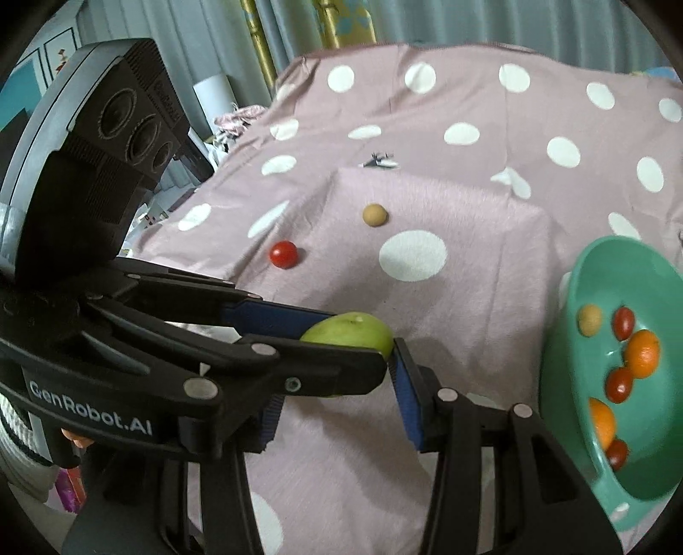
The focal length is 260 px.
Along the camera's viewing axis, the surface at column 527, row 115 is 32.7cm out.
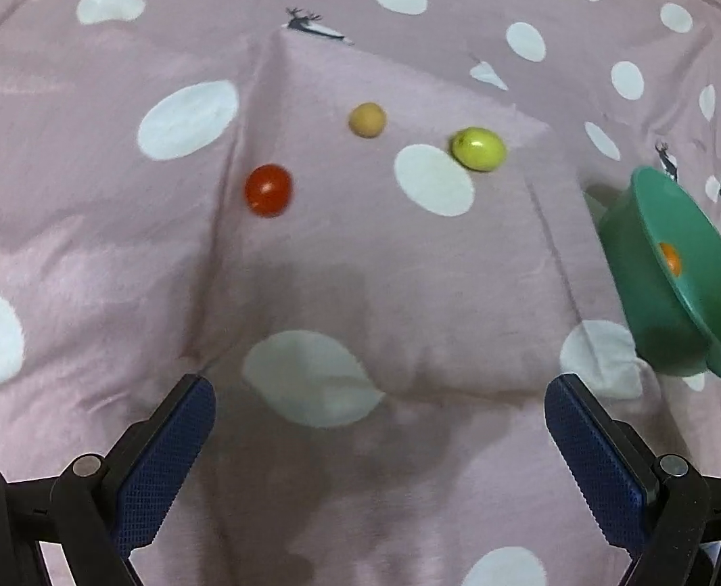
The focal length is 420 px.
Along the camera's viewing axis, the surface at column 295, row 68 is 28.3cm out.
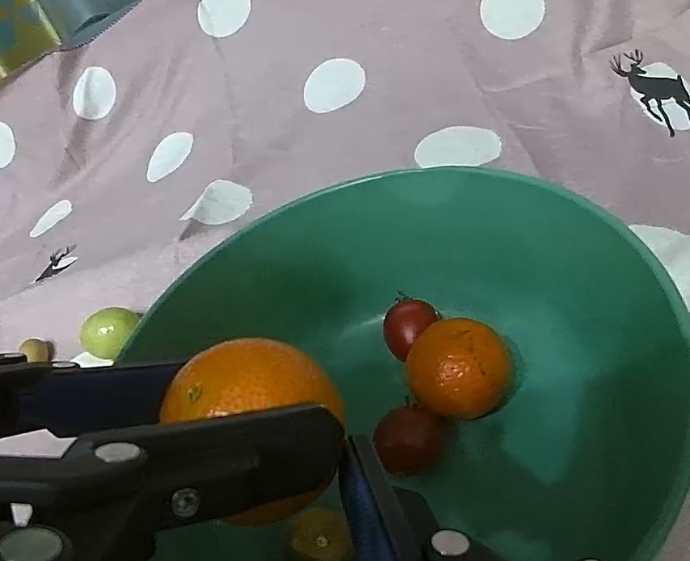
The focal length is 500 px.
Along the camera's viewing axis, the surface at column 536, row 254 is 19.9cm out.
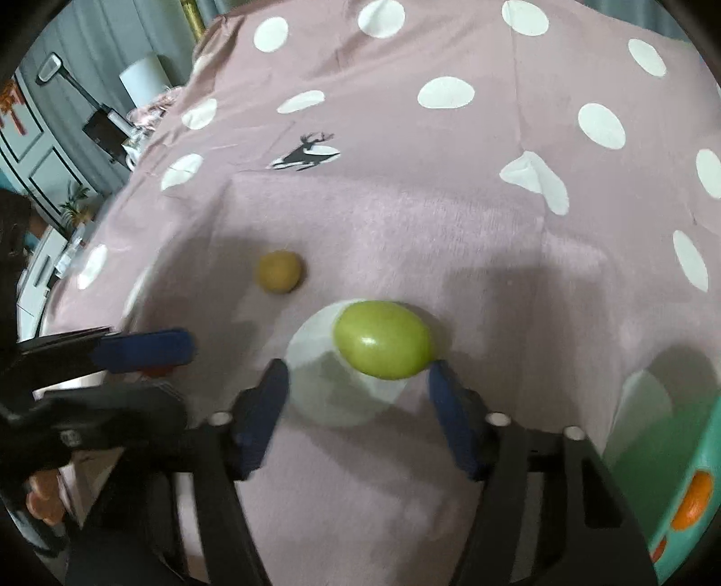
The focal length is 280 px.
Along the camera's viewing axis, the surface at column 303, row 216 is 17.5cm out.
